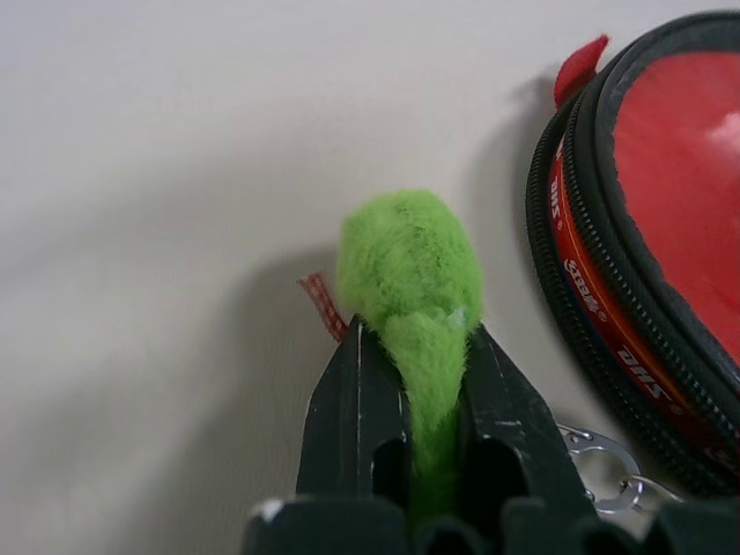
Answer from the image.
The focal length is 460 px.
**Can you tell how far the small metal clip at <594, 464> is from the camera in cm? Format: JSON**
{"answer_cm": 10.5}

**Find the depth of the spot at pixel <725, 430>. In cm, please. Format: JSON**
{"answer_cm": 8.9}

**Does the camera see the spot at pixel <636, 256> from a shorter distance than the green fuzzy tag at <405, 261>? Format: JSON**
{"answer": false}

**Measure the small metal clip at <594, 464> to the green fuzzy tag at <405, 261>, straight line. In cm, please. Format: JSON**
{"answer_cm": 7.2}

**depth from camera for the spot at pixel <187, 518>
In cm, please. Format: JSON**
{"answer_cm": 8.9}

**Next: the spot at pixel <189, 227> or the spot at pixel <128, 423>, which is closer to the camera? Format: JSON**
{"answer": "spot at pixel <128, 423>"}

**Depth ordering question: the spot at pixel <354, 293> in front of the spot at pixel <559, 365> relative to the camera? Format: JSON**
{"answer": true}

